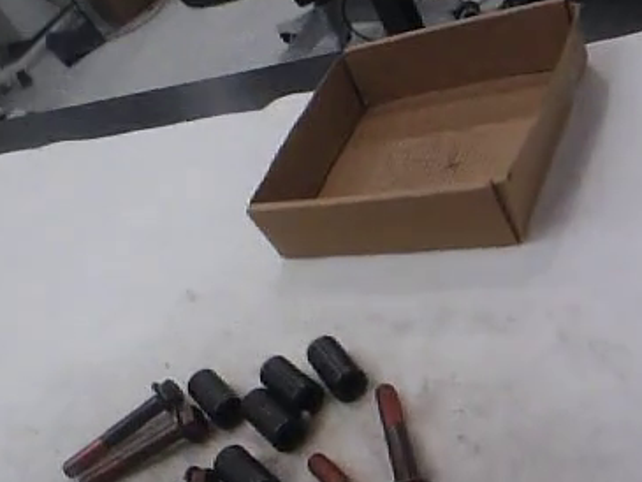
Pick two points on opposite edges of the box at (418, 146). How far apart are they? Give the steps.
True size: about 17.2 cm
Opposite edges: (262, 182), (569, 113)
Size in the image = sqrt((569 - 262)^2 + (182 - 113)^2) = 315 px
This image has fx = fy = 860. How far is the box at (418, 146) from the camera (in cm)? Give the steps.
Distance = focal length * true size / size in the image = 860 * 17.2 / 315 = 47.0 cm
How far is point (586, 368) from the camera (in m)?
0.34
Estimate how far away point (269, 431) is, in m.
0.39
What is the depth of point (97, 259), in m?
0.58
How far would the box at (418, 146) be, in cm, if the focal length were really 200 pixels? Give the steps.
Distance = focal length * true size / size in the image = 200 * 17.2 / 315 = 10.9 cm
